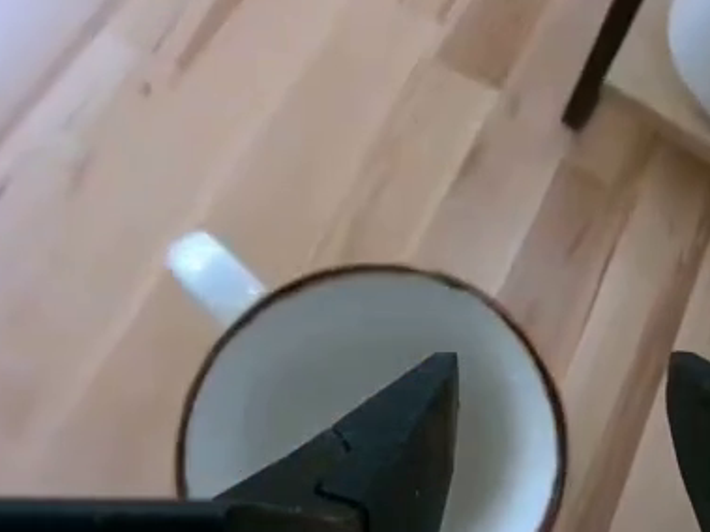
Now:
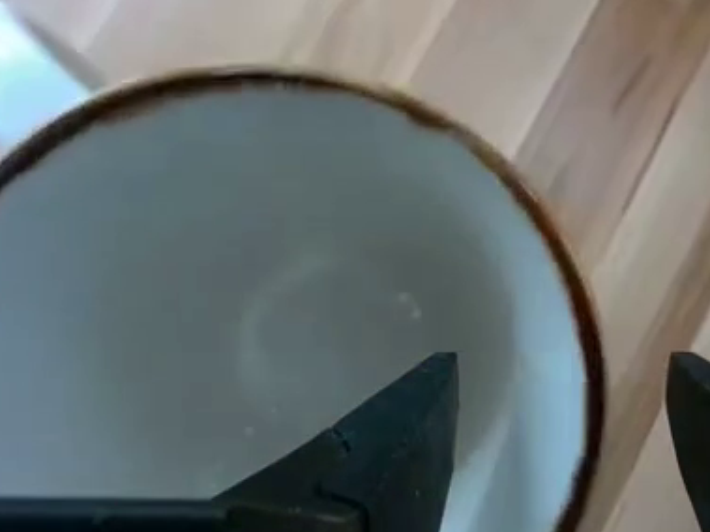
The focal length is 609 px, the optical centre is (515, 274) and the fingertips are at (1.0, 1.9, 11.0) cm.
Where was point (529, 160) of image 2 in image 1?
[508, 296]
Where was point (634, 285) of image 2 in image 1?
[594, 387]
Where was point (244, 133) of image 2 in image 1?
[353, 300]
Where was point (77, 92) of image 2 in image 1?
[254, 283]
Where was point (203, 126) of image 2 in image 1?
[334, 298]
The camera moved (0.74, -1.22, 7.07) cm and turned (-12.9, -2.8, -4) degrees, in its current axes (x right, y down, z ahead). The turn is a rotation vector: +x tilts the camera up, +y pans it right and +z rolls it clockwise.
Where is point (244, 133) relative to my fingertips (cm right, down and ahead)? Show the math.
Same point in image 1: (353, 300)
Lens distortion: small
Without the rotation = (353, 300) rotated by (12.9, 2.8, 4) degrees = (385, 152)
Disparity in x = 385 − 244 = 141 px
Pixels from centre = 385 − 515 = -130 px
Depth = (focal length × move right − pixels from centre × move ahead) ÷ disparity = (609 × 0.74 − (-130) × 7.07) ÷ 141 = (450.66 − (-919.1)) ÷ 141 = 1369.76 ÷ 141 = 9.7 cm
Right of the camera = (x − centre x) × depth ÷ focal length = (244 − 515) × 9.7 ÷ 609 = -4.3 cm
Down from the camera = (y − centre y) × depth ÷ focal length = (133 − 274) × 9.7 ÷ 609 = -2.2 cm
Offset = (right, down, depth) − fingertips = (-4.3, -2.2, 9.7) − (1.0, 1.9, 11.0) = (-5.3, -4.1, -1.3) cm
Between the fingers? no
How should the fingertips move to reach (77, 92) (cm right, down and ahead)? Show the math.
Same point in image 1: (254, 283)
Lens distortion: small
Without the rotation = (254, 283) rotated by (12.9, 2.8, 4) degrees = (287, 128)
Disparity in x = 287 − 77 = 210 px
Pixels from centre = 287 − 515 = -228 px
Depth = (focal length × move right − pixels from centre × move ahead) ÷ disparity = (609 × 0.74 − (-228) × 7.07) ÷ 210 = (450.66 − (-1611.96)) ÷ 210 = 2062.62 ÷ 210 = 9.8 cm
Right of the camera = (x − centre x) × depth ÷ focal length = (77 − 515) × 9.8 ÷ 609 = -7.0 cm
Down from the camera = (y − centre y) × depth ÷ focal length = (92 − 274) × 9.8 ÷ 609 = -2.9 cm
Offset = (right, down, depth) − fingertips = (-7.0, -2.9, 9.8) − (1.0, 1.9, 11.0) = (-8.0, -4.8, -1.2) cm
Between the fingers? no
